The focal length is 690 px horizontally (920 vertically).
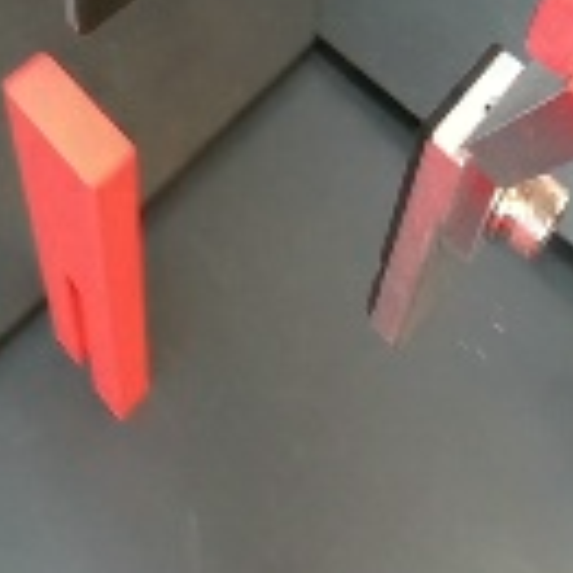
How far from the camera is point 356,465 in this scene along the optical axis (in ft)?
0.844

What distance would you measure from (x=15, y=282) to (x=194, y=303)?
2.81 inches

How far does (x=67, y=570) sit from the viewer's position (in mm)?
226

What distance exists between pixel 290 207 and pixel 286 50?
0.064 m

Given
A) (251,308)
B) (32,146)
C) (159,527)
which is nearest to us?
(32,146)

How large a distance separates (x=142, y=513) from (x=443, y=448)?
0.113 metres

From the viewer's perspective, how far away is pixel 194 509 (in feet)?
0.791

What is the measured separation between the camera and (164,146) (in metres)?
0.292

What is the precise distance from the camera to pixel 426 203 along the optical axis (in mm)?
113

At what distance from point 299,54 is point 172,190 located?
0.088 m

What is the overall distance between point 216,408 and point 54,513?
0.215 feet

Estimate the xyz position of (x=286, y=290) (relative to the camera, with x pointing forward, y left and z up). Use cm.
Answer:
(28.6, 0.1, -0.1)

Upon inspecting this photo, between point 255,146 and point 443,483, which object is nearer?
point 443,483

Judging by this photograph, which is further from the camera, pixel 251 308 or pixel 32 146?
pixel 251 308

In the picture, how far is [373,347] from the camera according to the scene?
28.0 centimetres

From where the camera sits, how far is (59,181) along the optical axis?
0.606 ft

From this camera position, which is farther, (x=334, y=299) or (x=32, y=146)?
(x=334, y=299)

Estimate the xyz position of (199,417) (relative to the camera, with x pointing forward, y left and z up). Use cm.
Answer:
(25.7, 3.3, -3.7)

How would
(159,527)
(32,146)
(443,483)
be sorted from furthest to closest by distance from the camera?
1. (443,483)
2. (159,527)
3. (32,146)

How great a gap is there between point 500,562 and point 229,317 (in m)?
0.118

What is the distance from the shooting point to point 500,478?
0.864 feet

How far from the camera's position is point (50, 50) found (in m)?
0.255

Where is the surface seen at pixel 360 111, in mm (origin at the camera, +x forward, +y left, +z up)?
(336, -35, 63)
